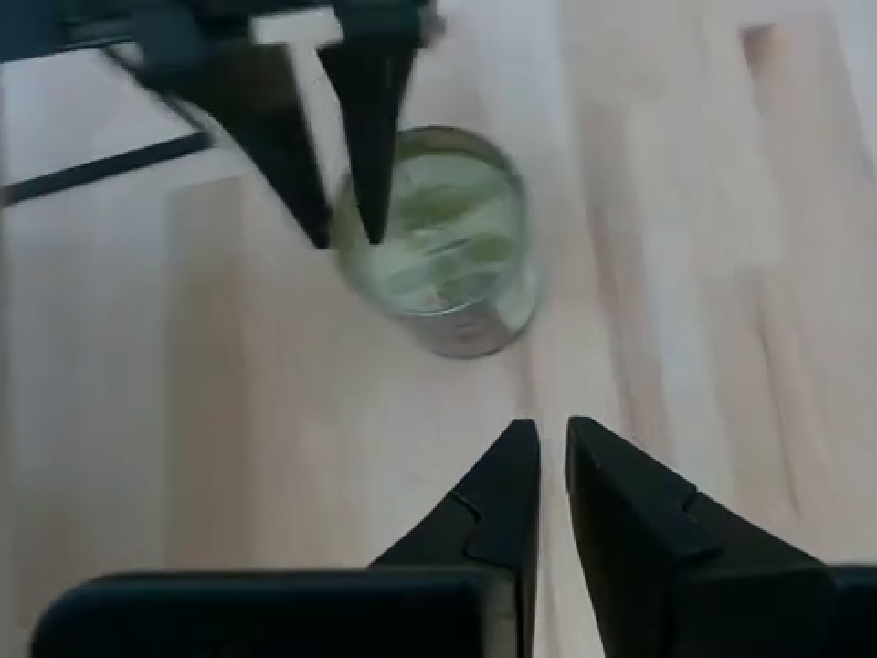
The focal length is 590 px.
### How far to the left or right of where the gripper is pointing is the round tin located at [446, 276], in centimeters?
2.6 centimetres to the left.

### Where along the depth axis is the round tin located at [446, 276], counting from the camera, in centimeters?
About 21.2 centimetres.

